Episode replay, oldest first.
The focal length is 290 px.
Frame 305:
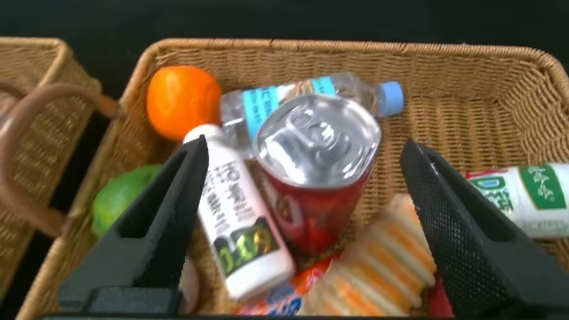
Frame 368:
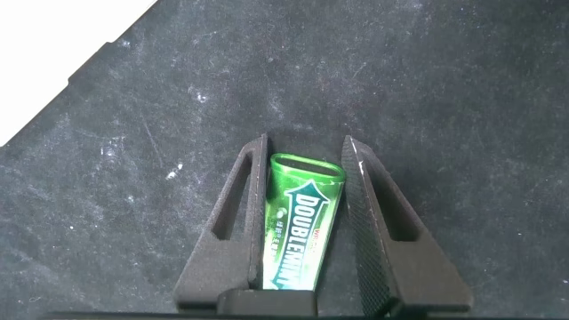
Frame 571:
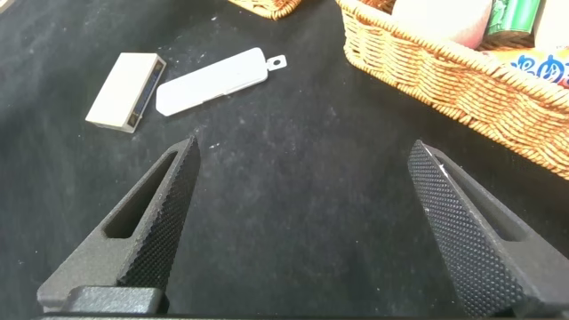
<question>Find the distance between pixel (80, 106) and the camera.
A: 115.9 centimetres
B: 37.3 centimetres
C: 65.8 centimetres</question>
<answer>B</answer>
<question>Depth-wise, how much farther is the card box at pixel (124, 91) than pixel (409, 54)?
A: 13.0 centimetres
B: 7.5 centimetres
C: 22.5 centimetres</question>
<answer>A</answer>
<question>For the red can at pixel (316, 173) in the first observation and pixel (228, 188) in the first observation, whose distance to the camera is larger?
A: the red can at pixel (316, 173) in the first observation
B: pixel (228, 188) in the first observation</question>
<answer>B</answer>
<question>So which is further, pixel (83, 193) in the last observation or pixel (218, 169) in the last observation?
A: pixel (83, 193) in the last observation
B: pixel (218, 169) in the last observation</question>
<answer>A</answer>
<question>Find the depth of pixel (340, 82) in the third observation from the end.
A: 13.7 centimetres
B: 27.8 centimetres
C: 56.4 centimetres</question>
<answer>B</answer>
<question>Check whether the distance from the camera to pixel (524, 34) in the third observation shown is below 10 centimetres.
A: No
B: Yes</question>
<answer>A</answer>
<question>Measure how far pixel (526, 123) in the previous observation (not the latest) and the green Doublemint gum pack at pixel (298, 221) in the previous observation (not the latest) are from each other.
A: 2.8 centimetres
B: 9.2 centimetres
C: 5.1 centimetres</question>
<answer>B</answer>
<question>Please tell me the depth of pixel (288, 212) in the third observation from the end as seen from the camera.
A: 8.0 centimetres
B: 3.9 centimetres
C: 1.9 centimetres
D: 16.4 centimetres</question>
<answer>D</answer>
